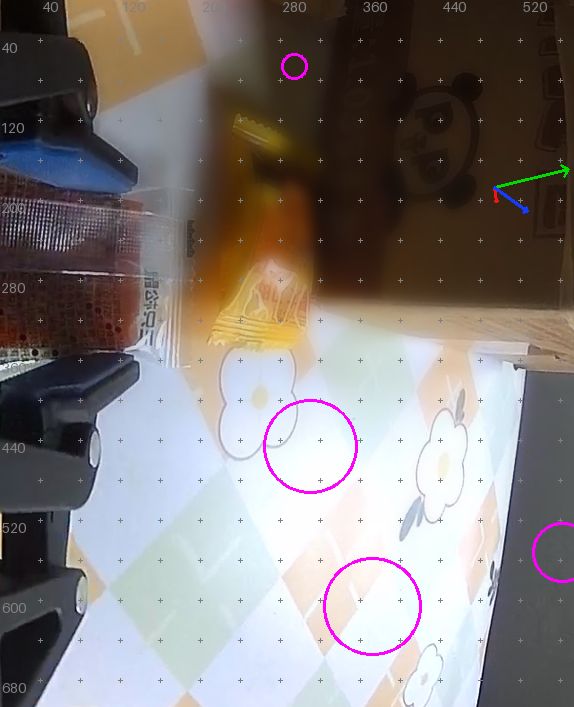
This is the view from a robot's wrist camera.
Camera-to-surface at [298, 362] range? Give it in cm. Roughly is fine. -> 24 cm
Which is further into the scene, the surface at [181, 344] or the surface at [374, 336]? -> the surface at [374, 336]
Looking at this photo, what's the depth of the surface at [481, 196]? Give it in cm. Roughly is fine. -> 19 cm
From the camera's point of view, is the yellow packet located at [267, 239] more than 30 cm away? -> no
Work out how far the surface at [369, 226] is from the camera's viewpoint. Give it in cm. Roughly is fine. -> 21 cm
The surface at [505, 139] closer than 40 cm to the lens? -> yes
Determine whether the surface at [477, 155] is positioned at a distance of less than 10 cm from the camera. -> no
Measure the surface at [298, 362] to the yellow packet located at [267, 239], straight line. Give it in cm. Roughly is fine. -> 5 cm
